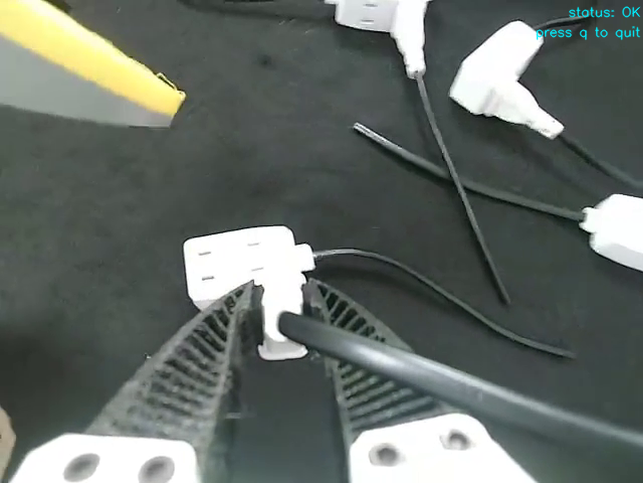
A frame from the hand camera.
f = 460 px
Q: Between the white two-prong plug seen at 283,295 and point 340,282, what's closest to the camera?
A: The white two-prong plug seen at 283,295
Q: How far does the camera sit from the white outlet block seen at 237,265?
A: About 18.2 cm
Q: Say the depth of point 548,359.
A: About 21.4 cm
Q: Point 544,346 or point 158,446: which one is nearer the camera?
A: Point 158,446
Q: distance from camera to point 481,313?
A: About 22.0 cm
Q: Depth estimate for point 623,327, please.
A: About 22.1 cm
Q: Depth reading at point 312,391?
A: About 20.3 cm
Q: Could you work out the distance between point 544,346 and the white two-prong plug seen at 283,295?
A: About 14.7 cm
